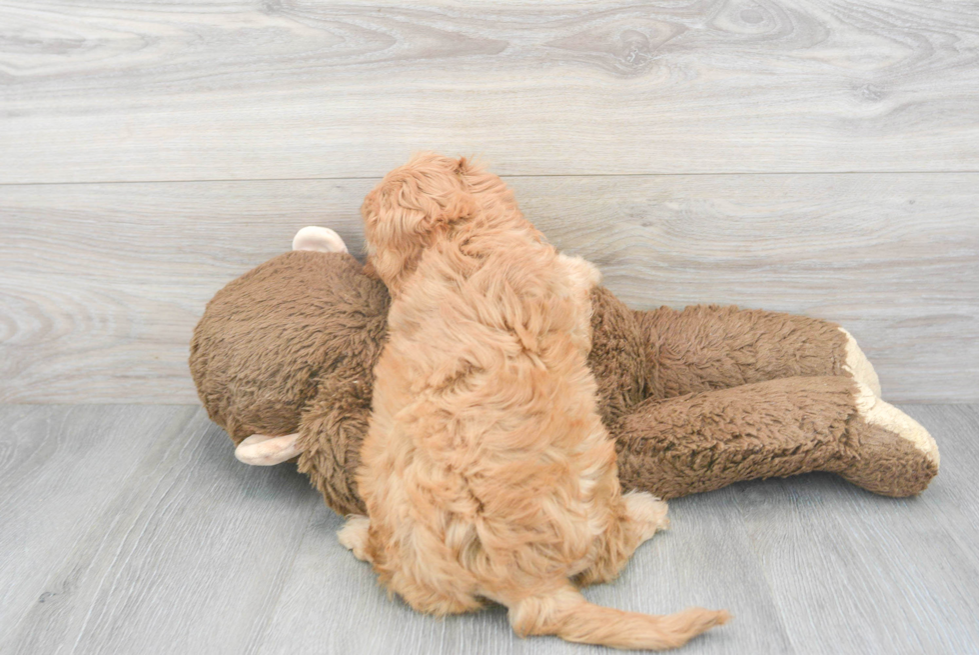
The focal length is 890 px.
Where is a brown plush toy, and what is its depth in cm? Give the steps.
Pixel: (639, 368)
Edges: (195, 348), (934, 443)
Span in pixels = √((934 − 195)² + (443 − 348)²) = 745 px
Actual span ≈ 49.0 cm
Distance from the camera = focal length × actual span / span in pixels = 890 × 49.0 / 745 = 58.5 cm
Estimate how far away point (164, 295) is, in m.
0.692
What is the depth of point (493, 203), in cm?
55.1
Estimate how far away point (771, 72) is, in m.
0.608
